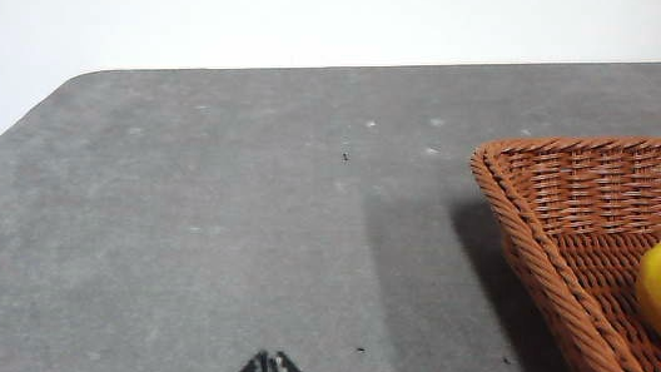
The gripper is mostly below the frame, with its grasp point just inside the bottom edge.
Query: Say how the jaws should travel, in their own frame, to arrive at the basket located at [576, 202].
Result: 0.196 meters to the right; 0.024 meters down; 0.239 meters forward
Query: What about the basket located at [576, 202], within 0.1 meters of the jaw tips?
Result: No
